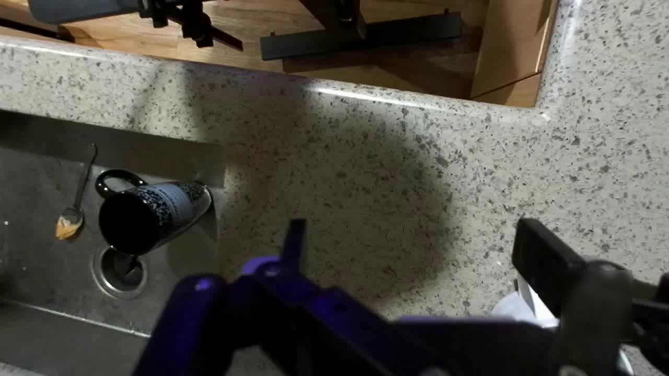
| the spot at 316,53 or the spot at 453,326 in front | spot at 453,326 |
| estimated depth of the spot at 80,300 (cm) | 71.5 |
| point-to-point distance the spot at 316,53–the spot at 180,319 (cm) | 126.0 |
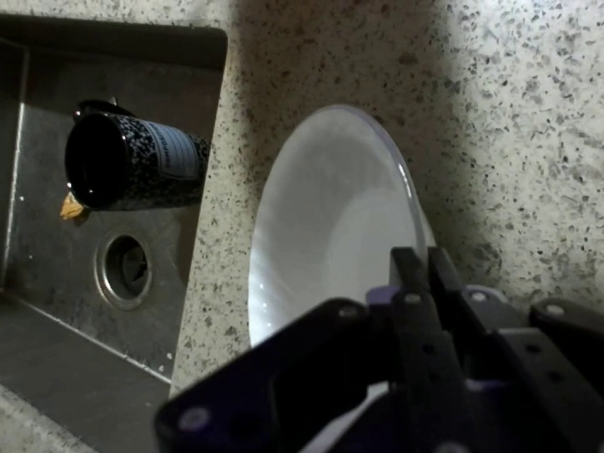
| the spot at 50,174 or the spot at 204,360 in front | spot at 204,360 |
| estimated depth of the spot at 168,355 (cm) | 58.4 |
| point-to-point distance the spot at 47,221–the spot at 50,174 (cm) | 6.9 |
